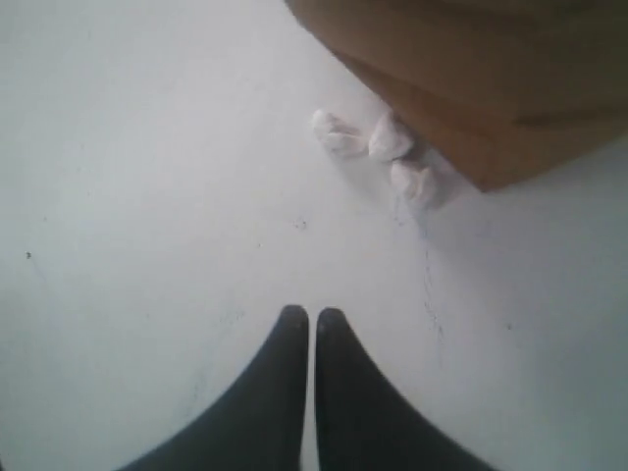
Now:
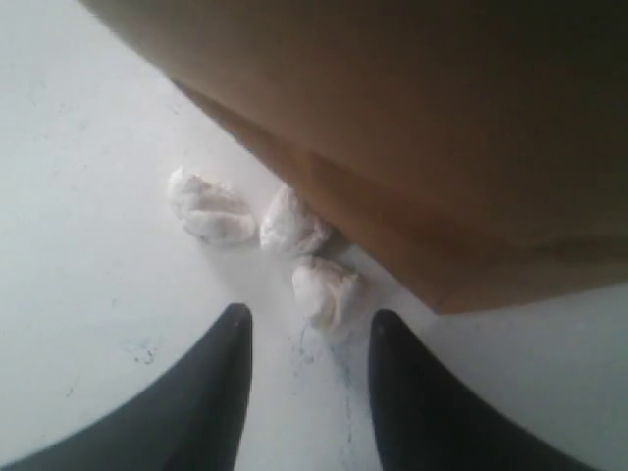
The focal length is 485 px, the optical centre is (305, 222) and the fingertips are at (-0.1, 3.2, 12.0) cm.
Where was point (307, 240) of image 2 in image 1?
[399, 149]
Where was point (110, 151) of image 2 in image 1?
[276, 102]
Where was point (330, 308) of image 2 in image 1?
[414, 186]
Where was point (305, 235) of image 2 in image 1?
[398, 145]
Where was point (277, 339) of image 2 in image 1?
[380, 212]
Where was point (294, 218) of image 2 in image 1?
[391, 134]
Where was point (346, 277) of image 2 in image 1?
[425, 168]
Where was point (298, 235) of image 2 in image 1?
[394, 145]
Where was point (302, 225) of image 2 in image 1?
[396, 138]
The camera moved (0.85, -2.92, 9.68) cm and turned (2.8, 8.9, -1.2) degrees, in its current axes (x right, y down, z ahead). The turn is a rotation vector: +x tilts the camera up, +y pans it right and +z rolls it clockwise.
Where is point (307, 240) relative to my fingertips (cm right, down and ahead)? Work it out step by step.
Same point in image 1: (399, 149)
Lens distortion: small
Without the rotation = (399, 149) rotated by (-2.8, -8.9, 1.2) degrees = (323, 175)
Parallax in y = 175 - 240 = -65 px
Pixels from centre = 175 - 222 = -47 px
Depth = (focal length × move down - pixels from centre × move ahead) / parallax = (485 × (-2.92) - (-47) × 9.68) / (-65) = (-1416.2 - (-454.96)) / (-65) = -961.24 / (-65) = 14.8 cm
Right of the camera = (x - centre x) × depth / focal length = (307 - 305) × 14.8 / 485 = 0.1 cm
Down from the camera = (y - centre y) × depth / focal length = (240 - 222) × 14.8 / 485 = 0.5 cm
Offset = (right, down, depth) - fingertips = (0.1, 0.5, 14.8) - (-0.1, 3.2, 12.0) = (0.2, -2.7, 2.8) cm
Is that point where the fingertips would close? no
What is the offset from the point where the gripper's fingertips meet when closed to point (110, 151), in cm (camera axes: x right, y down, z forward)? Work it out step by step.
Same point in image 1: (276, 102)
Lens distortion: small
Without the rotation = (276, 102) rotated by (-2.8, -8.9, 1.2) degrees = (202, 123)
Parallax in x = 202 - 110 = 92 px
Pixels from centre = 202 - 305 = -103 px
Depth = (focal length × move right - pixels from centre × move ahead) / parallax = (485 × 0.85 - (-103) × 9.68) / 92 = (412.25 - (-997.04)) / 92 = 1409.29 / 92 = 15.3 cm
Right of the camera = (x - centre x) × depth / focal length = (110 - 305) × 15.3 / 485 = -6.2 cm
Down from the camera = (y - centre y) × depth / focal length = (151 - 222) × 15.3 / 485 = -2.2 cm
Offset = (right, down, depth) - fingertips = (-6.2, -2.2, 15.3) - (-0.1, 3.2, 12.0) = (-6.1, -5.4, 3.3) cm
Is that point where the fingertips would close? no
